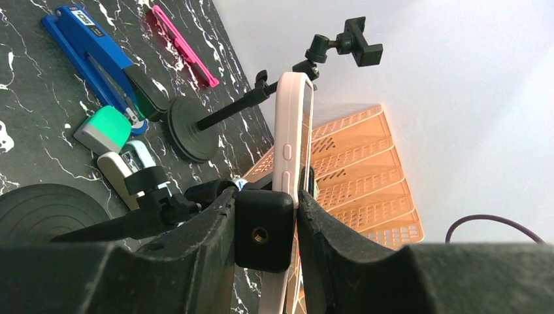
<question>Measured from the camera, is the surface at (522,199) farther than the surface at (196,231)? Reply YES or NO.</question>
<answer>YES</answer>
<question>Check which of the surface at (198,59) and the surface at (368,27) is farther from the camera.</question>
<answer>the surface at (368,27)</answer>
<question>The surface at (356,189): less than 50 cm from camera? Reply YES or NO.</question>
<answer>NO</answer>
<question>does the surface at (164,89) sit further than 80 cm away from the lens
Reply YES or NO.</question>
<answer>NO</answer>
